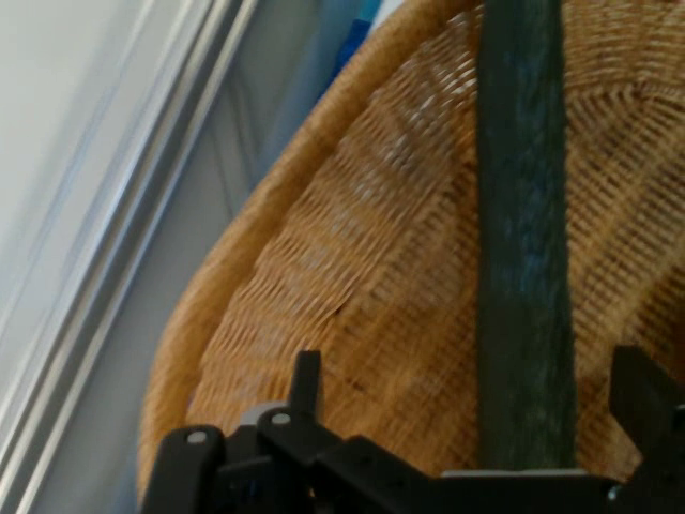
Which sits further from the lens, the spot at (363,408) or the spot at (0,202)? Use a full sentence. When the spot at (0,202) and the spot at (363,408) are compared by camera distance, the farther is the spot at (0,202).
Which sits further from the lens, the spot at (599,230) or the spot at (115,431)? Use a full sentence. When the spot at (115,431) and the spot at (599,230) are compared by camera distance, the farther is the spot at (115,431).
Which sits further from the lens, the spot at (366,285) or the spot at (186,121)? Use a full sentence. When the spot at (186,121) and the spot at (366,285) are compared by camera distance, the farther is the spot at (186,121).
